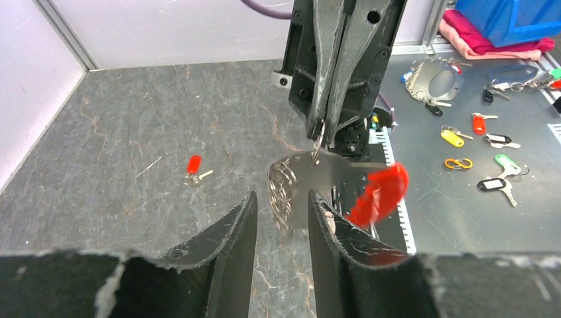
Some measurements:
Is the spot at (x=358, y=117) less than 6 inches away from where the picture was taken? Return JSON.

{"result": false}

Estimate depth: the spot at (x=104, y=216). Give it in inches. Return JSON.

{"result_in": 22.0}

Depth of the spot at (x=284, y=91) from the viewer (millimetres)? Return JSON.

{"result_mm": 737}

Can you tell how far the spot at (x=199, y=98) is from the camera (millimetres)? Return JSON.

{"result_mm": 749}

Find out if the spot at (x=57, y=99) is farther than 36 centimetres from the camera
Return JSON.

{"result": true}

